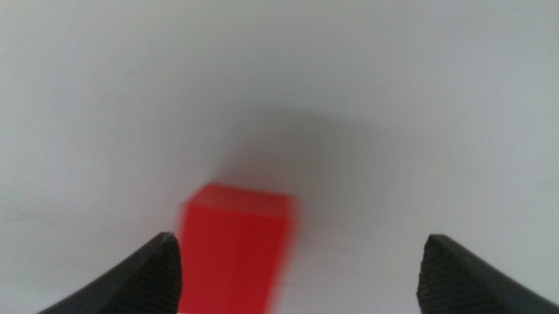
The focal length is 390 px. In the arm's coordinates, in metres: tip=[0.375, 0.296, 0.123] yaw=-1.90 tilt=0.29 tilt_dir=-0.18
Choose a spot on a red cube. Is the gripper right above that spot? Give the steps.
Red cube: pixel (238, 228)
Going straight down, the gripper lands at: (299, 201)
Offset right in the image ≈ -0.027 m
Offset up in the image ≈ -0.003 m
Image right, in the arm's axes = (cos(yaw), sin(yaw)) = (cos(-1.90), sin(-1.90)) = (-0.323, -0.946)
Image up, in the arm's axes = (-sin(yaw), cos(yaw)) = (0.946, -0.323)
Move = offset right × image right + offset up × image up = -0.027 × (-0.323, -0.946) + (-0.003) × (0.946, -0.323) = (0.006, 0.027) m
Target = tip + move = (0.375, 0.296) + (0.006, 0.027) = (0.381, 0.323) m
Length of the move = √(0.006² + 0.027²) = 0.028 m
Lined up (within 0.02 m)? 0.028 ≥ 0.02, so no
